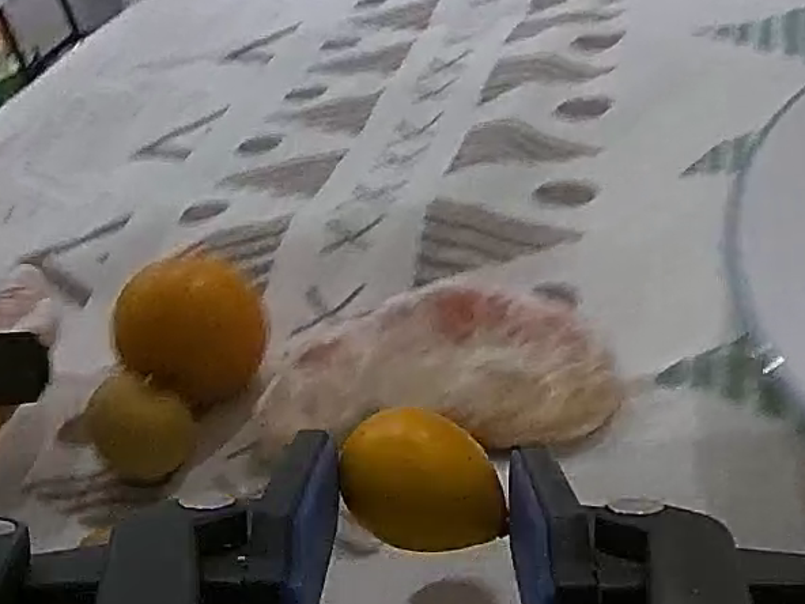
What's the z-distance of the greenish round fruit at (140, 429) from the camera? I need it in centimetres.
around 23.9 cm
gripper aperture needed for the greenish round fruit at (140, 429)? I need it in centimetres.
around 2.9 cm
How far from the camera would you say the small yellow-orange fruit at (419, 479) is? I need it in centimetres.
around 12.6 cm
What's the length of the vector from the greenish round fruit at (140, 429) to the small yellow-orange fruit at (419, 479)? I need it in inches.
around 5.3 in
